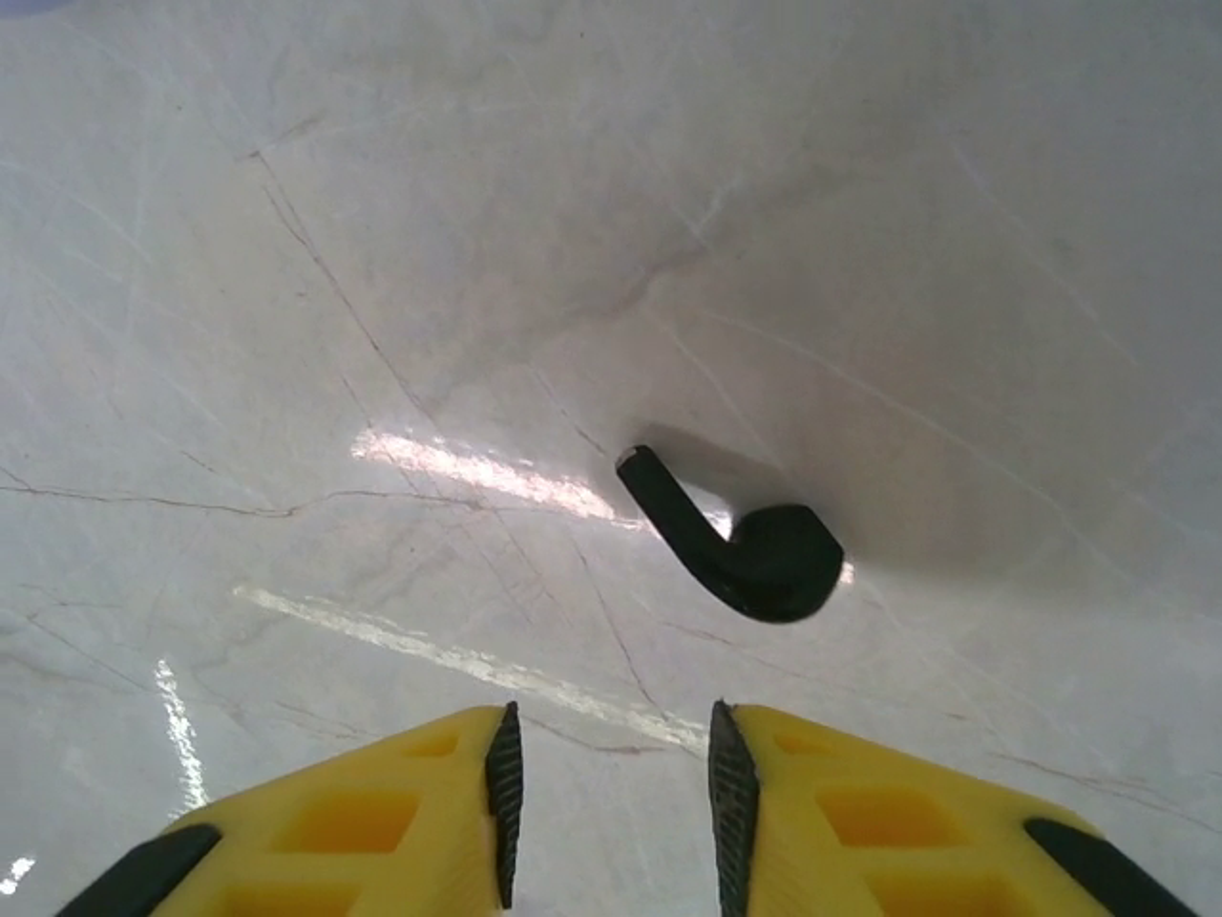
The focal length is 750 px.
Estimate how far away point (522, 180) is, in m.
0.093
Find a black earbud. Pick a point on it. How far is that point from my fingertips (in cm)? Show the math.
Where the fingertips would meet: pixel (614, 744), depth ~ 9.3 cm
Black earbud: pixel (778, 564), depth ~ 10.1 cm
Ahead = object depth - fingertip depth = 10.1 - 9.3 = 0.8 cm
Right of the fingertips ~ 2.2 cm
Down from the fingertips ~ -2.1 cm
Distance = sqrt(ahead**2 + right**2 + down**2) = sqrt(0.8**2 + 2.2**2 + (-2.1)**2) = 3.1 cm
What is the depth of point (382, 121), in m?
0.094
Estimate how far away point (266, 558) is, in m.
0.137
